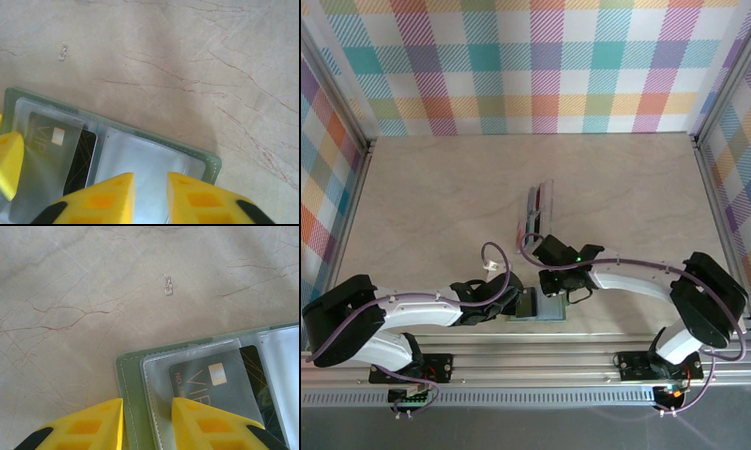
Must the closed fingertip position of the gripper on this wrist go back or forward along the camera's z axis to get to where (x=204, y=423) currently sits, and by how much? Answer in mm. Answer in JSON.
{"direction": "back", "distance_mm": 23}

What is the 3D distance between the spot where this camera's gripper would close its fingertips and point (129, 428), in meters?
0.015

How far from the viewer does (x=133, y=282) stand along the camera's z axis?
102 mm

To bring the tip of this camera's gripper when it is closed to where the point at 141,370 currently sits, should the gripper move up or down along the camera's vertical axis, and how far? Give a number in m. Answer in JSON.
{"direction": "up", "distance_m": 0.019}

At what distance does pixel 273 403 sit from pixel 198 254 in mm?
99

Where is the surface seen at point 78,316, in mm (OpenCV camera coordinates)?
(-35, -11, 93)

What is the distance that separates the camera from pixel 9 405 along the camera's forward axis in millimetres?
83

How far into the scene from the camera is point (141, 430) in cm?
9.6

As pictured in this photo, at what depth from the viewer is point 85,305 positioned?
0.095m

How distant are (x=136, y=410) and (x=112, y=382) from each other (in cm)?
2.0

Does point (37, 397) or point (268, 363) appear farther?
point (268, 363)

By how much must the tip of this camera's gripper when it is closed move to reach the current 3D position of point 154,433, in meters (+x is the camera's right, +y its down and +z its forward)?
(0.003, 0.015, 0.003)

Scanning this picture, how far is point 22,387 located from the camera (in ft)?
0.280

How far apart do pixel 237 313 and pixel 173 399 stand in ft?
0.231

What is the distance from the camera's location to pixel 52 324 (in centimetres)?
9.0

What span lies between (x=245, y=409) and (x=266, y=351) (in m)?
0.037

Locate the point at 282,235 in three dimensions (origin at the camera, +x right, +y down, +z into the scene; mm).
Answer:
(97, -74, 130)

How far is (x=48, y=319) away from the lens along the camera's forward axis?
90 mm

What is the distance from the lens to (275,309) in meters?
0.124

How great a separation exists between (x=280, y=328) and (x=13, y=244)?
16.4 cm

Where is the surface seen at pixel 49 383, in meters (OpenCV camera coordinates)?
(-0.047, 0.022, 0.088)

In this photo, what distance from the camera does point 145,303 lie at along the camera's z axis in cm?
10.2

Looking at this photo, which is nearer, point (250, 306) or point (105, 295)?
point (105, 295)

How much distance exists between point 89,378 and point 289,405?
0.384 ft

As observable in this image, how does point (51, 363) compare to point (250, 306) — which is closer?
point (51, 363)
